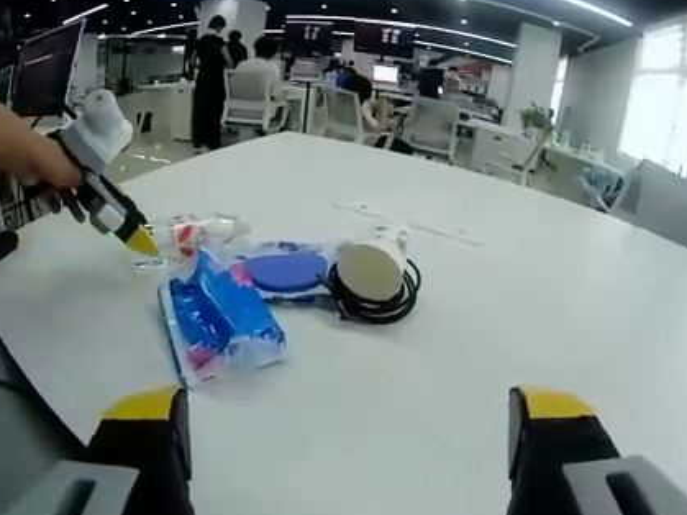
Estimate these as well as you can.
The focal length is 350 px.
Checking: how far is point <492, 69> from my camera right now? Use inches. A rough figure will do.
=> 190 inches
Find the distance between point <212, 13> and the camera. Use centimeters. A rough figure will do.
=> 464 centimeters
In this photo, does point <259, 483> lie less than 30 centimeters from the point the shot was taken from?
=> Yes
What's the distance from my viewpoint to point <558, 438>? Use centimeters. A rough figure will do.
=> 7 centimeters
